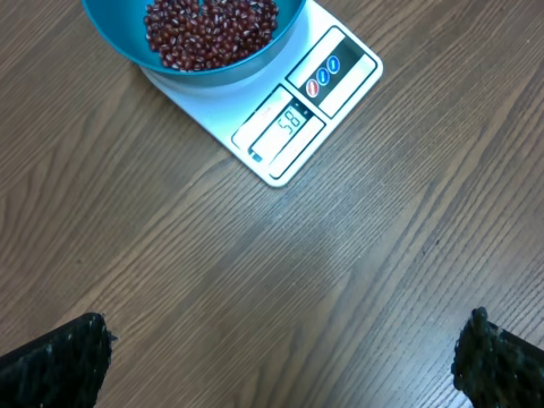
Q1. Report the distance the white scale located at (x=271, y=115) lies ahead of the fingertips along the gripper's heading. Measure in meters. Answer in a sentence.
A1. Along the gripper's pointing direction, the white scale located at (x=271, y=115) lies ahead of the fingertips by 0.254 m.

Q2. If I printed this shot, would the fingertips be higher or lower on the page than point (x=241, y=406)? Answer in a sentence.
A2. The fingertips are higher in the shot.

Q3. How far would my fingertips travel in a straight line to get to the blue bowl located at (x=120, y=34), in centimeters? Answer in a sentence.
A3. The separation between the fingertips and the blue bowl located at (x=120, y=34) measures 27.5 cm.

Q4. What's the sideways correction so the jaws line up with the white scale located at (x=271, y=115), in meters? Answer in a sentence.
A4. With respect to the gripper tips, the lateral displacement of the white scale located at (x=271, y=115) is 0.016 m left.

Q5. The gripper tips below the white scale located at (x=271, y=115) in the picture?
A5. Yes.

